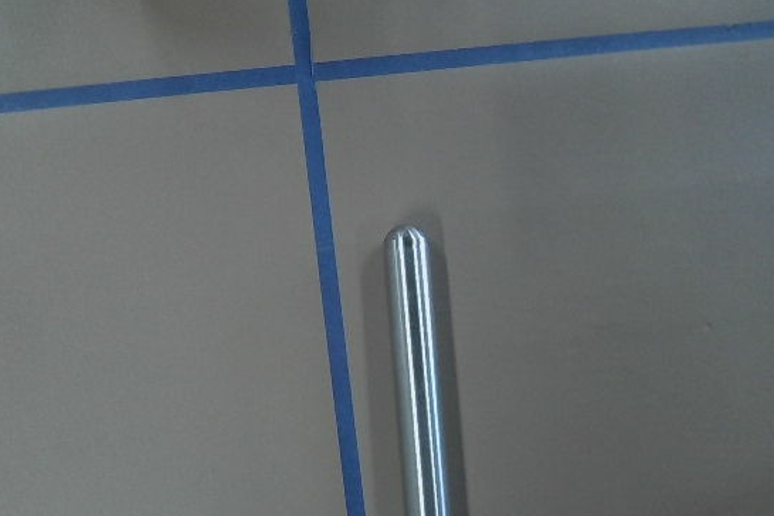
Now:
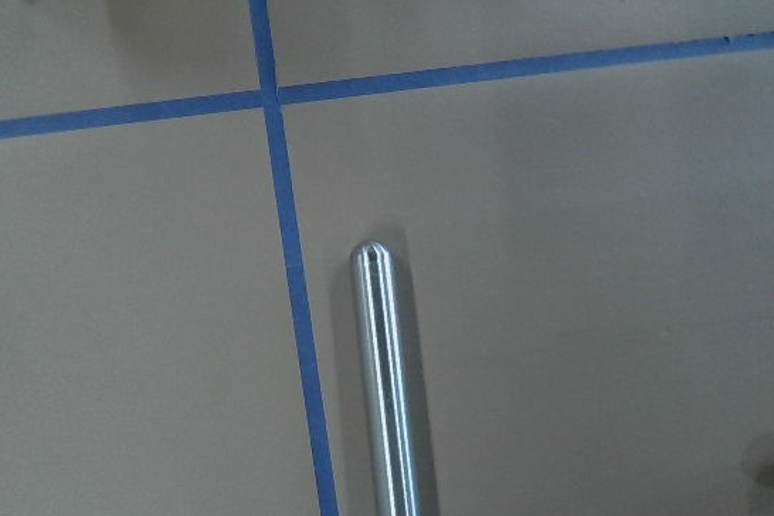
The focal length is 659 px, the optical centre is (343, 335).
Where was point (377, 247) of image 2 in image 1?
[413, 232]
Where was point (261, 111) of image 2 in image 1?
[295, 87]
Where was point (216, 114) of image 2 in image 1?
[248, 89]
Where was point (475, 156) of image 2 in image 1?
[516, 140]
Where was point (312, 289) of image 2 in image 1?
[343, 274]
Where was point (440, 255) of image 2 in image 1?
[476, 242]
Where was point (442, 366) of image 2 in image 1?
[475, 357]
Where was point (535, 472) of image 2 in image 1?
[567, 468]
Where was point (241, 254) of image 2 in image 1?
[271, 236]
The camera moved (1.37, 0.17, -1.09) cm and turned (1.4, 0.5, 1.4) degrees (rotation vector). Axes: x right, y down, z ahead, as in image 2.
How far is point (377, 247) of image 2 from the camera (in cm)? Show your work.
In image 1: (413, 232)
Lens distortion: small
Corrected for the turn = (413, 232) rotated by (-1.4, -0.5, -1.4) degrees = (405, 247)
Parallax in x = 405 - 377 = 28 px
Pixels from centre = 405 - 343 = 62 px
Depth = (focal length * move right - pixels from centre * move ahead) / parallax = (659 * 1.37 - 62 * (-1.09)) / 28 = (902.83 - (-67.58)) / 28 = 970.41 / 28 = 34.7 cm
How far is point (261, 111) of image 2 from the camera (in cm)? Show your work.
In image 1: (295, 87)
Lens distortion: small
Corrected for the turn = (295, 87) rotated by (-1.4, -0.5, -1.4) degrees = (284, 106)
Parallax in x = 284 - 261 = 23 px
Pixels from centre = 284 - 343 = -59 px
Depth = (focal length * move right - pixels from centre * move ahead) / parallax = (659 * 1.37 - (-59) * (-1.09)) / 23 = (902.83 - 64.31) / 23 = 838.52 / 23 = 36.5 cm
